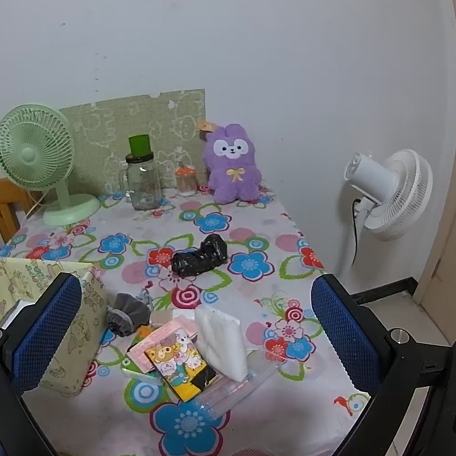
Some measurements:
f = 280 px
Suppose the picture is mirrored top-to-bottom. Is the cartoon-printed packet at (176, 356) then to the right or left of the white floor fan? Left
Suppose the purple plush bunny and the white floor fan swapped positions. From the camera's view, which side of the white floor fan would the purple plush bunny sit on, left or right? Right
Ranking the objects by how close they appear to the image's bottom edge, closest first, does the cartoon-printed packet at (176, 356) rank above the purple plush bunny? Yes
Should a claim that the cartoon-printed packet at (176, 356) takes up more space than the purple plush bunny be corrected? Yes
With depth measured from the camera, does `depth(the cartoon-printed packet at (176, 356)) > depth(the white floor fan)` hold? No
